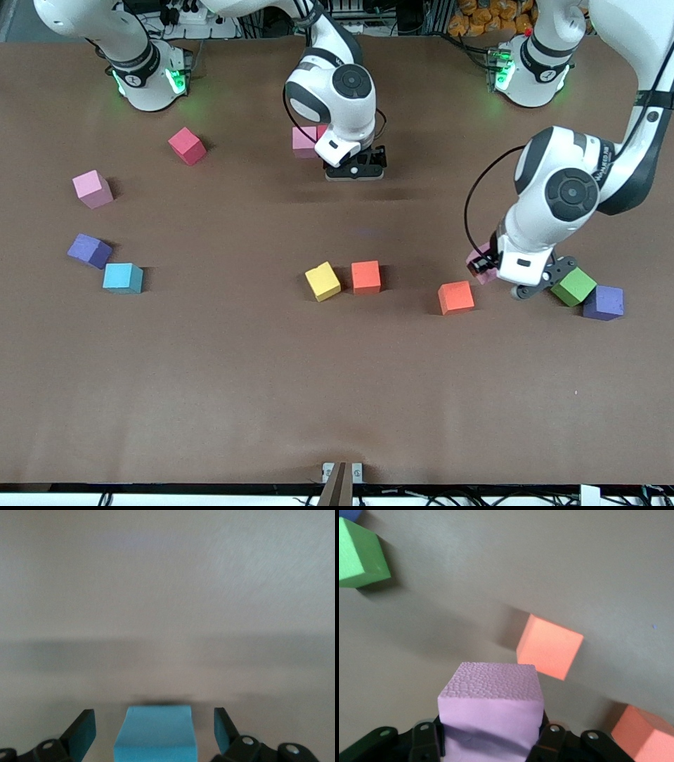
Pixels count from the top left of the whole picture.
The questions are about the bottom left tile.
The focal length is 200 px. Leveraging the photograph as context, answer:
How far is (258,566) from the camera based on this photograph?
17.9 centimetres

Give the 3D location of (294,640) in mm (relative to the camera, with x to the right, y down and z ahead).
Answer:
(117, 4, 187)

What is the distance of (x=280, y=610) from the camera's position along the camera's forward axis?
7.23 inches

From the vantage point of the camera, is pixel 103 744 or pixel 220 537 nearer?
pixel 220 537

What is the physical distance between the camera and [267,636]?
0.19 metres

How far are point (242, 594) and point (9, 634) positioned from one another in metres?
0.23

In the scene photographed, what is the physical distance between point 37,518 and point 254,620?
0.708ft

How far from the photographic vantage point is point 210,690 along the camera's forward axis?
0.20 m

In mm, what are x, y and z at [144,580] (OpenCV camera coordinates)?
(-22, -51, 184)

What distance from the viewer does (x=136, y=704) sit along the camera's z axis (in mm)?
202

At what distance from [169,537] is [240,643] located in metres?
0.12

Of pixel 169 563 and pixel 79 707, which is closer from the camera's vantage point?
pixel 169 563

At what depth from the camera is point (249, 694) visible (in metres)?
0.20

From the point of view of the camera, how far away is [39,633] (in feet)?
0.64

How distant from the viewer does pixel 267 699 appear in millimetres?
196

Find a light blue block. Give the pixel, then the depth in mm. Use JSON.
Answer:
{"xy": [155, 733], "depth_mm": 154}

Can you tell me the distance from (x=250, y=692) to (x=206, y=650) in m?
0.06
